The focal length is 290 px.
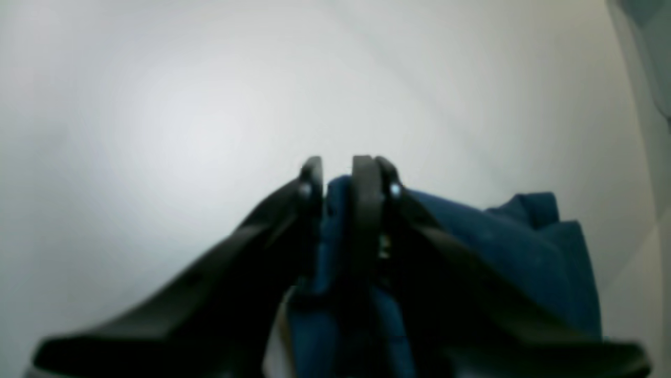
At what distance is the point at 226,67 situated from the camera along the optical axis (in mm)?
173

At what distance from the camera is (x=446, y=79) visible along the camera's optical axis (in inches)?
9.52

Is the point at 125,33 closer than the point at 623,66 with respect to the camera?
Yes

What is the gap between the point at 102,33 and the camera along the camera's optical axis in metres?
0.153

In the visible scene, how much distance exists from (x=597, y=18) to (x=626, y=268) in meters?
0.361

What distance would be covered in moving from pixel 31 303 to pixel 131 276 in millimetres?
36

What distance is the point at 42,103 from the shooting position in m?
0.135

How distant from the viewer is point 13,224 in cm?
12.0

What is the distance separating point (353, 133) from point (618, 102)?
396 mm

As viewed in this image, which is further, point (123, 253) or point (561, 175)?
point (561, 175)

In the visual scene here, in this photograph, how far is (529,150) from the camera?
261mm

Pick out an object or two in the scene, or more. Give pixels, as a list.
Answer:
- t-shirt (523, 247)

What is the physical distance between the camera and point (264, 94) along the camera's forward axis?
0.584 ft

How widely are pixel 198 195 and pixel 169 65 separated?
7.8 centimetres

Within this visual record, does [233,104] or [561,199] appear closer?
[233,104]

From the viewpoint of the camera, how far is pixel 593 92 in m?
0.341

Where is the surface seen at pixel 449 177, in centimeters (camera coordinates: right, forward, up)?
(8.2, 21.5, 1.1)

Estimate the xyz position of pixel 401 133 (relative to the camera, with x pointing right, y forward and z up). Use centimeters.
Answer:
(4.4, 20.9, 4.3)
